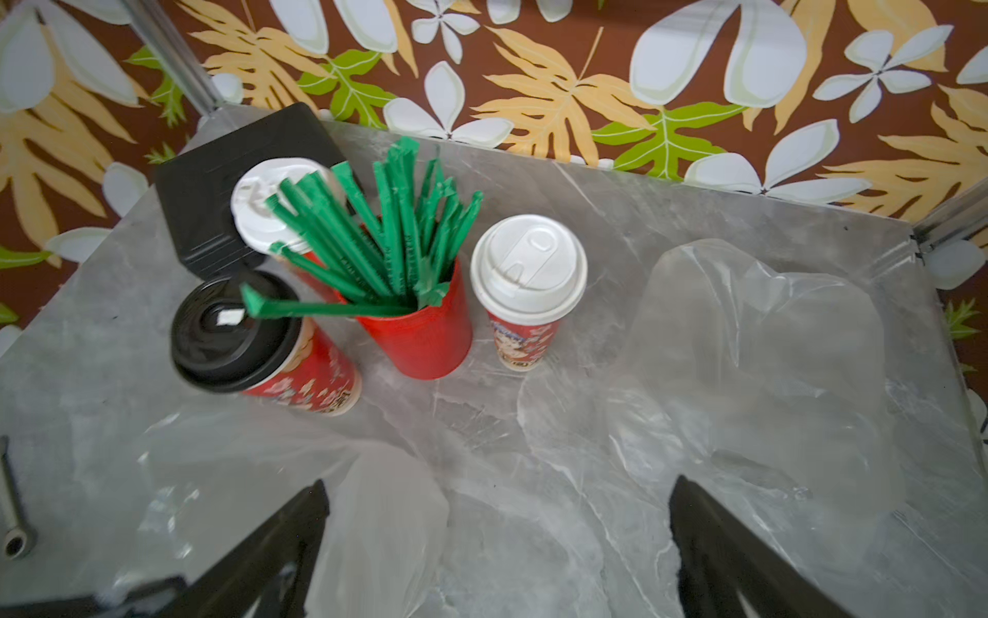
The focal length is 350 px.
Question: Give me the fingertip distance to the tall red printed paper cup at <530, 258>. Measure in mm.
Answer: 184 millimetres

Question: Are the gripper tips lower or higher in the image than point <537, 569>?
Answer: higher

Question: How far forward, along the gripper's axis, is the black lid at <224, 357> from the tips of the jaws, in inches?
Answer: 5.1 inches

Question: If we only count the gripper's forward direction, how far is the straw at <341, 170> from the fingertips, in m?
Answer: 0.234 metres

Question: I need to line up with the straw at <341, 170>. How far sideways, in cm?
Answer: left: 12.4 centimetres

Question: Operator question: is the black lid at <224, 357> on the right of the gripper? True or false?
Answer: false

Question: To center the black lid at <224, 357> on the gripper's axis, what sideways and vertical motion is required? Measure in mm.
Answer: left: 179 millimetres and down: 42 millimetres

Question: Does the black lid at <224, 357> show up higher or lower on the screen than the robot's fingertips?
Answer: higher

